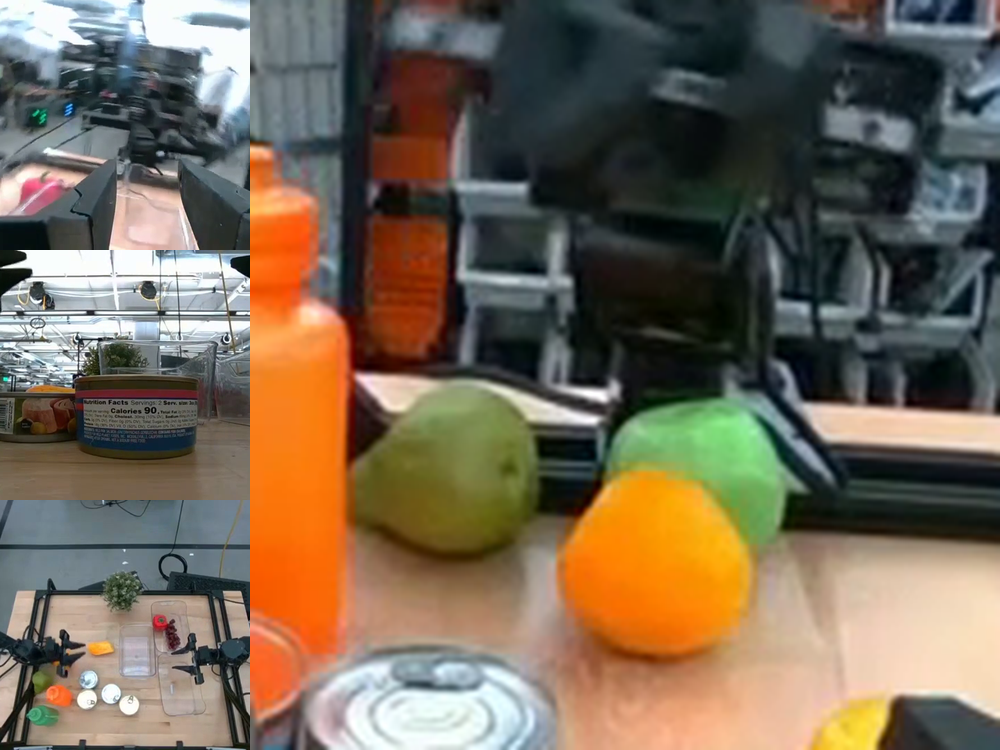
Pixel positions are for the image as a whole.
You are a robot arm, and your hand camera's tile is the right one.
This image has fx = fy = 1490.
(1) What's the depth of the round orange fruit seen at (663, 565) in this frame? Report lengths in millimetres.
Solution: 573 millimetres
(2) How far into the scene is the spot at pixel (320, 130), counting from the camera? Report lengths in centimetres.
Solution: 273.3 centimetres
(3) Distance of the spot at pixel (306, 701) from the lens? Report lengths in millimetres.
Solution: 471 millimetres
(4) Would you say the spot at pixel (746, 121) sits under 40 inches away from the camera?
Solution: yep
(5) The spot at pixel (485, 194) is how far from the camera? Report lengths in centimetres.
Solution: 236.2 centimetres
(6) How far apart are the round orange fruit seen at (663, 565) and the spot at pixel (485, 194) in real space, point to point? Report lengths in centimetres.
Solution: 184.0 centimetres
